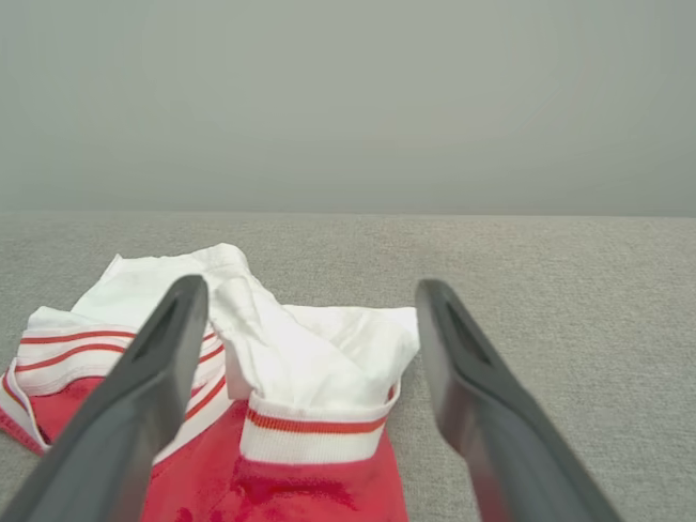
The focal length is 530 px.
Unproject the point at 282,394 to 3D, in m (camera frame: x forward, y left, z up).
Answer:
(0.173, 0.022, -0.044)

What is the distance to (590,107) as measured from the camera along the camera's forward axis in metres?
0.590

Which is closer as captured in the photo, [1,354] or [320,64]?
[1,354]

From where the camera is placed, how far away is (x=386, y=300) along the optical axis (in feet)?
1.132

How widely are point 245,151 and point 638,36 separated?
45.0cm

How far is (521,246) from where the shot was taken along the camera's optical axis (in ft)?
1.354

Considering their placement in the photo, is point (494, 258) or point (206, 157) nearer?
point (494, 258)

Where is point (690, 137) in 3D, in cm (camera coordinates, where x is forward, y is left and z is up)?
(59.5, -36.7, 13.4)

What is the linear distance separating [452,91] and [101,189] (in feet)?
1.664

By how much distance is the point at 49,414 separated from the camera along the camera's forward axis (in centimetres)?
22.6

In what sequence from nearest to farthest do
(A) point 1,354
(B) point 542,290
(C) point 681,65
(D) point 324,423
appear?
(D) point 324,423
(A) point 1,354
(B) point 542,290
(C) point 681,65

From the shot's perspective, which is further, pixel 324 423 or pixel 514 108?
pixel 514 108

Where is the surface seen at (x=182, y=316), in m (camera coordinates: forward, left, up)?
(0.093, 0.030, -0.010)

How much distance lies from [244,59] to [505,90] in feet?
0.981

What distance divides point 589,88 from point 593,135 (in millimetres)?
54

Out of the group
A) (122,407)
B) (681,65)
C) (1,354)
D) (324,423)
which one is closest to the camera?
(122,407)

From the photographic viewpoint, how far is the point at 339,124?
63.5 centimetres

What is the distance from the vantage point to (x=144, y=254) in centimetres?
40.2

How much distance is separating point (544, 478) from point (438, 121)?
0.586 meters

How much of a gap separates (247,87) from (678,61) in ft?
1.515

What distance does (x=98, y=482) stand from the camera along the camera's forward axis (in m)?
0.064

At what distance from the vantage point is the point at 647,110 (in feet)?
1.918

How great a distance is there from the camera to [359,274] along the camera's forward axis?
37.5 cm
